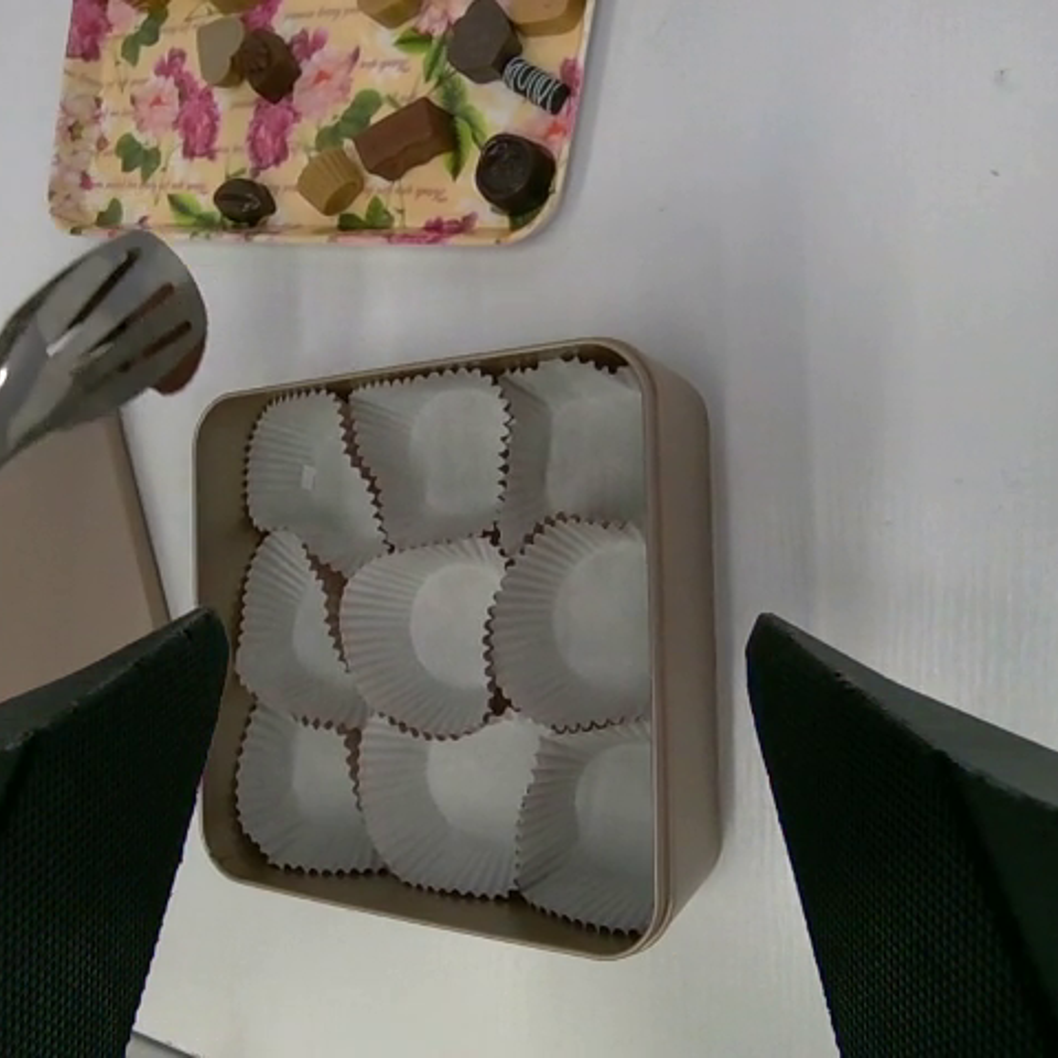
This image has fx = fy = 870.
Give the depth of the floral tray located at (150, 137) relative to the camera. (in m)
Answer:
0.420 m
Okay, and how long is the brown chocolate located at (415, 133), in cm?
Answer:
3.8 cm
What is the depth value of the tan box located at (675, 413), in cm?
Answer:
25.8 cm
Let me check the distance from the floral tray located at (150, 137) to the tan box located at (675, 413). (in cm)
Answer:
31.7 cm
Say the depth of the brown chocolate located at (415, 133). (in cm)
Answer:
32.5 cm
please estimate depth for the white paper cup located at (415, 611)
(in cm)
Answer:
34.0 cm
